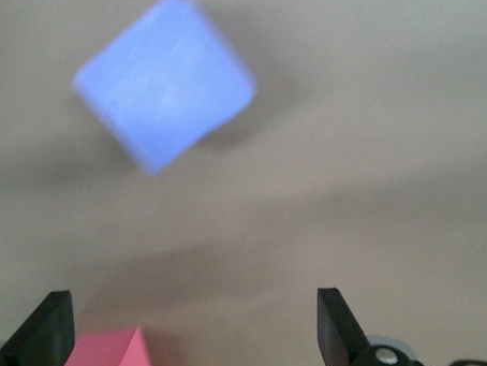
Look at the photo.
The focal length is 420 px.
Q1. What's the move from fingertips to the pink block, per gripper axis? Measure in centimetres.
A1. left: 5.9 / down: 8.5 / forward: 8.0

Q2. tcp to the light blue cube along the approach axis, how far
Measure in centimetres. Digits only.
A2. 2.9

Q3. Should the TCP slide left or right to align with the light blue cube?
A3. left

